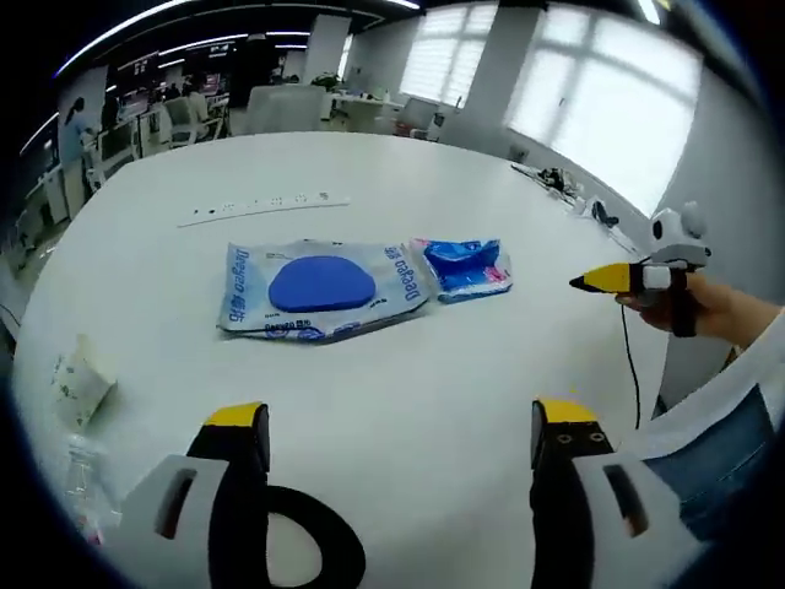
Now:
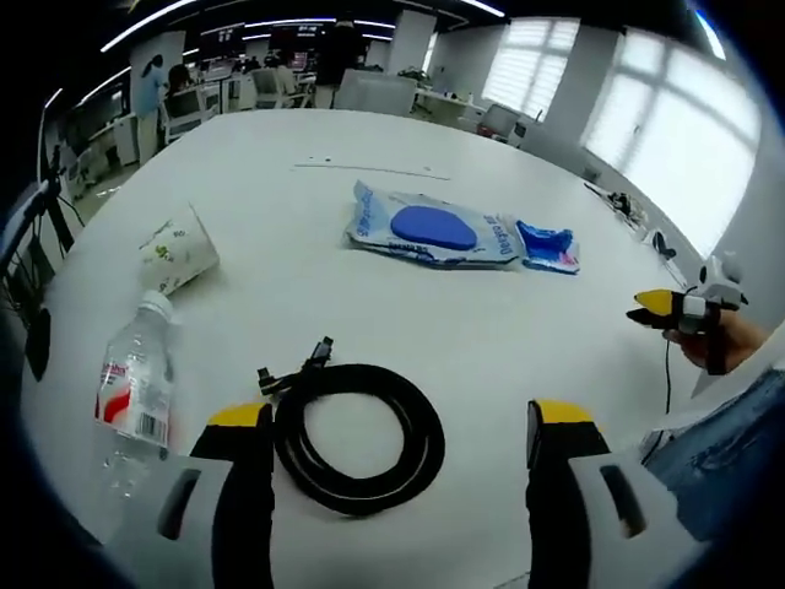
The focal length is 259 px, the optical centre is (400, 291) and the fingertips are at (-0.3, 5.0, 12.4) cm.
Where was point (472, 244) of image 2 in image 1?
[370, 297]
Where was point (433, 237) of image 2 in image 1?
[318, 301]
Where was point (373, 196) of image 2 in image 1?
[248, 260]
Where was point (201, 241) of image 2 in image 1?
[88, 375]
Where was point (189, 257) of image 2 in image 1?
[86, 391]
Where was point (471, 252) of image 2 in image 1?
[368, 308]
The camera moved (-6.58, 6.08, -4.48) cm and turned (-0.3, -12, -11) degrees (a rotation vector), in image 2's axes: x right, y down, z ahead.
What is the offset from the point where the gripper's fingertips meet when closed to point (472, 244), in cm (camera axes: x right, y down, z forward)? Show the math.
Match in image 1: (370, 297)
Lens distortion: small
Corrected for the turn = (370, 297) rotated by (0.3, 12, 11) degrees = (424, 295)
Parallax in y = 295 - 244 = 51 px
Pixels from centre = 295 - 291 = 4 px
Depth = (focal length * move down - pixels from centre * move ahead) / parallax = (259 * 6.08 - 4 * (-4.48)) / 51 = (1574.72 - (-17.92)) / 51 = 1592.64 / 51 = 31.2 cm
Right of the camera ~ 9.0 cm
Down from the camera ~ -5.8 cm
From the fingertips = (right, down, depth) - fingertips = (9.0, -5.8, 31.2) - (-0.3, 5.0, 12.4) = (9.3, -10.8, 18.8) cm
Is that point where the fingertips would close? no
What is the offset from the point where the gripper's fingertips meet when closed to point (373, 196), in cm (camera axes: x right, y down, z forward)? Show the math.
Match in image 1: (248, 260)
Lens distortion: too large to triangulate
Depth ~ 31.6 cm
Right of the camera ~ -3.5 cm
Down from the camera ~ -12.1 cm
From the fingertips = (right, down, depth) - fingertips = (-3.5, -12.1, 31.6) - (-0.3, 5.0, 12.4) = (-3.2, -17.1, 19.2) cm
Is that point where the fingertips would close? no
